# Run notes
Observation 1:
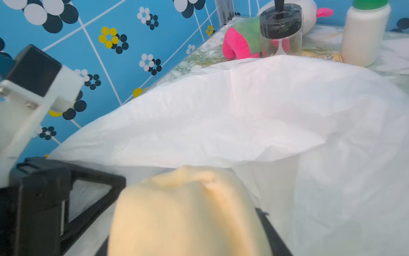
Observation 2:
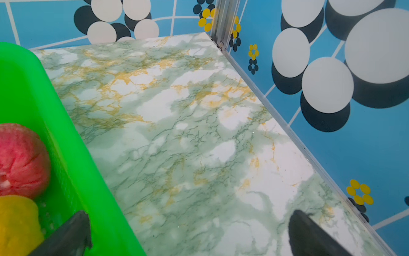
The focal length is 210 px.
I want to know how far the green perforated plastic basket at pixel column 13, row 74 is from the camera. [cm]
19 centimetres.

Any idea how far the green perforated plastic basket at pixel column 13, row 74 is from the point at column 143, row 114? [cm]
16 centimetres.

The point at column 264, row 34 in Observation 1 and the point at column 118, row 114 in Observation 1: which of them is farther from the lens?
The point at column 264, row 34 in Observation 1.

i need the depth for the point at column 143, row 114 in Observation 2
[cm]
30 centimetres.

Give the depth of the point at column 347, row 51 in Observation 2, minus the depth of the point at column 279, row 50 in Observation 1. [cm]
-5 centimetres.

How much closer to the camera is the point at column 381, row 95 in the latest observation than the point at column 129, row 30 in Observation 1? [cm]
21 centimetres.

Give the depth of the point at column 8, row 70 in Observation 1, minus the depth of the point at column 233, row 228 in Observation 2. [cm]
-11 centimetres.

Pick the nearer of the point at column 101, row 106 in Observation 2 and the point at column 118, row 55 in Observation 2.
The point at column 101, row 106 in Observation 2.

